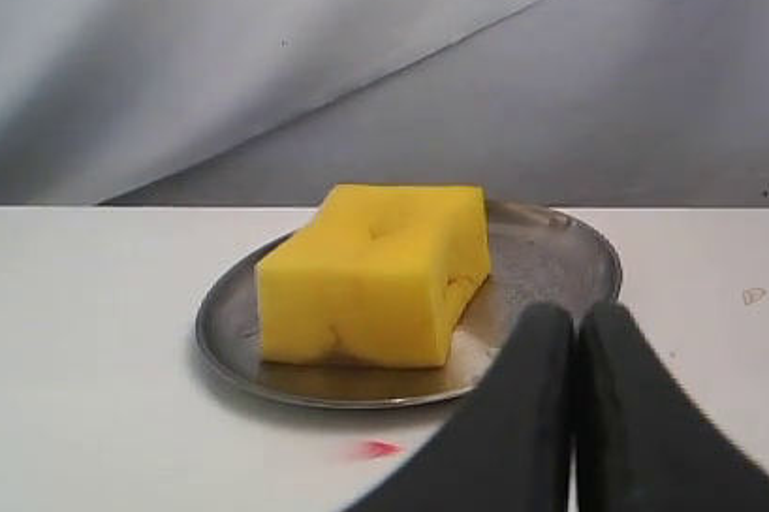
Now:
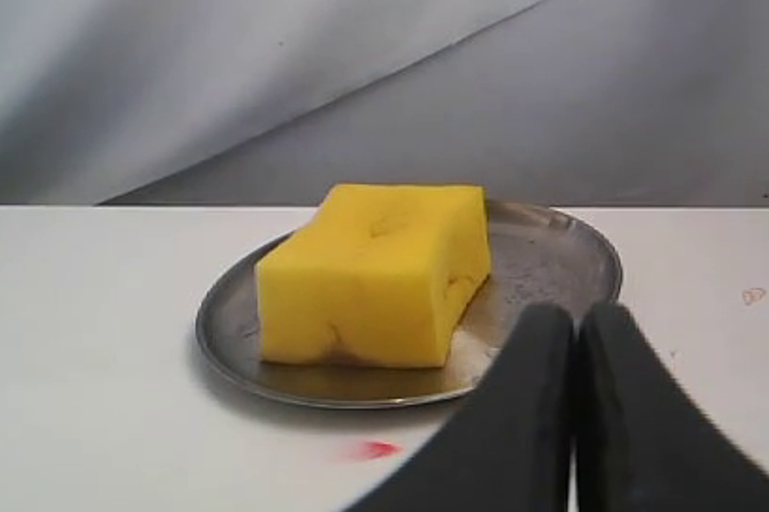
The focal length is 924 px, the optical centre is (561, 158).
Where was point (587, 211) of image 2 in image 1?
[587, 211]
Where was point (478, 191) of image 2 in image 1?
[477, 191]
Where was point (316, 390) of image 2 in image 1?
[316, 390]
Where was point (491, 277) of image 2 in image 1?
[491, 277]
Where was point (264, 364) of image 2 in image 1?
[264, 364]
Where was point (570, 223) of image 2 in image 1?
[570, 223]
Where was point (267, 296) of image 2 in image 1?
[268, 297]
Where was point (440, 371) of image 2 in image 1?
[440, 371]
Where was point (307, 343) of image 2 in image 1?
[307, 343]
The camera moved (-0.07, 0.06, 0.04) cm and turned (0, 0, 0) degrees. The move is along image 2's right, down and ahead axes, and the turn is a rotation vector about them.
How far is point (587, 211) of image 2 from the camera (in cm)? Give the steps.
In image 1: (587, 211)
Lens distortion: small
With the camera's turn undone = (587, 211) rotated by (0, 0, 0) degrees = (587, 211)
Shift in x = 587 - 587 = 0 px, too small to triangulate
Estimated depth ≈ 73.4 cm
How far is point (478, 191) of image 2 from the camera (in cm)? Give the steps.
In image 1: (477, 191)
Lens distortion: small
With the camera's turn undone = (477, 191) rotated by (0, 0, 0) degrees = (477, 191)
Shift in x = 477 - 478 = -1 px, too small to triangulate
Estimated depth ≈ 61.3 cm
